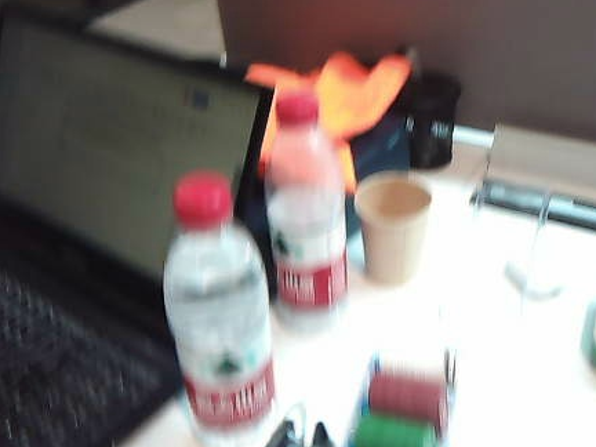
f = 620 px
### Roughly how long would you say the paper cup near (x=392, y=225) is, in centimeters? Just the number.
11.2

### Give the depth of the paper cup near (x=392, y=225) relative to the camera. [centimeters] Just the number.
55.6

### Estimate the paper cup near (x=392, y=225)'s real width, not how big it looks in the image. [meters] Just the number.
0.061

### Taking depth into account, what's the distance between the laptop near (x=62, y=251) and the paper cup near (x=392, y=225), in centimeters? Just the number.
31.6

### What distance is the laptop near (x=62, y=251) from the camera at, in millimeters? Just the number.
599

